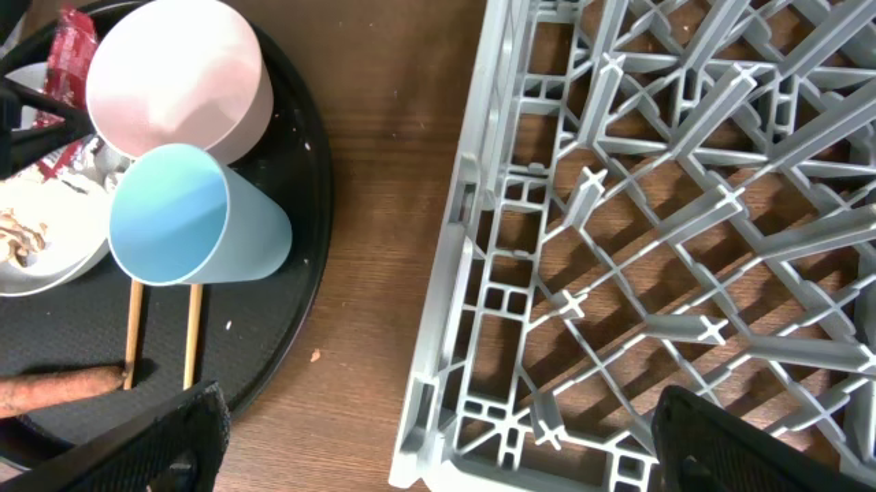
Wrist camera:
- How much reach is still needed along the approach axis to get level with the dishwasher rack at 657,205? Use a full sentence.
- The along-axis distance from the fingertips to the dishwasher rack at 657,205 works out to 182mm.
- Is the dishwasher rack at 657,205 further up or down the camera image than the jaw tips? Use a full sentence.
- The dishwasher rack at 657,205 is further up in the camera image.
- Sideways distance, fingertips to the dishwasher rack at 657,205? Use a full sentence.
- Centering the tool tip on the dishwasher rack at 657,205 calls for a sideways translation of 134mm to the right.
